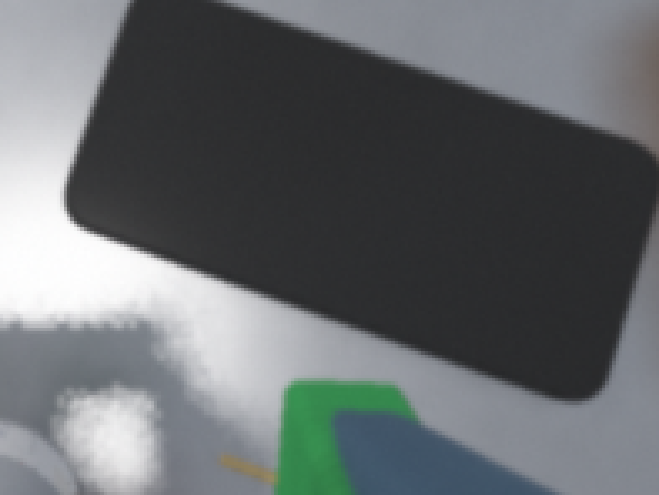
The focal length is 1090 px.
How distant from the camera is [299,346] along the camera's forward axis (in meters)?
0.303

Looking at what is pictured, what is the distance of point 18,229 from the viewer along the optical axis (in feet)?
0.943

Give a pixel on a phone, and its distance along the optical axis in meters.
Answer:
[366, 192], 0.303 meters

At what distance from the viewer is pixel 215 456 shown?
0.969 feet

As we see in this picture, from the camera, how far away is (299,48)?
0.302m
